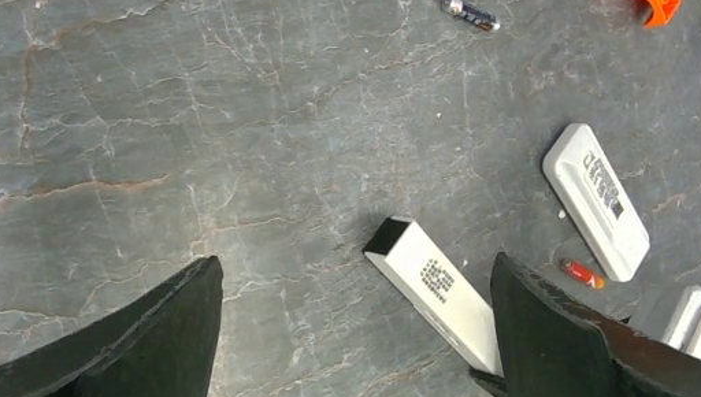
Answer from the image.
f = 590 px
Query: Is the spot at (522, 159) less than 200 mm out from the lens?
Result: Nope.
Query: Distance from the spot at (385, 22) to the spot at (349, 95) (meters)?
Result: Approximately 0.049 m.
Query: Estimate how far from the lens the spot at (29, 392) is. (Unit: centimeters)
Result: Approximately 7.0 cm.
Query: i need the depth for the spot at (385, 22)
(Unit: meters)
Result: Approximately 0.337 m.
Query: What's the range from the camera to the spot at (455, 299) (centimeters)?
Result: Approximately 34.5 cm.
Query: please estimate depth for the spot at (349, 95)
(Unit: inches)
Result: Approximately 12.9 in.
